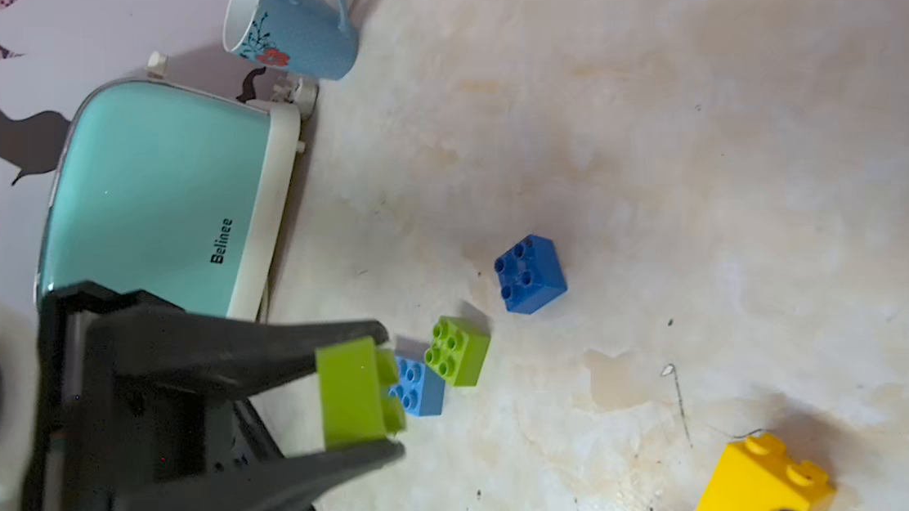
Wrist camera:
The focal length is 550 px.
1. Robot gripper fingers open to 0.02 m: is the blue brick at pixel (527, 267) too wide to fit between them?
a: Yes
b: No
a
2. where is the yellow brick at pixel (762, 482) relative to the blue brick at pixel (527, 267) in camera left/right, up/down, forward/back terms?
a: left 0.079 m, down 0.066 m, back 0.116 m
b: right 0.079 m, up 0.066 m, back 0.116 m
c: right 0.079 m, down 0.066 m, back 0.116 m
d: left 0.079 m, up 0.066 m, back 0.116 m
c
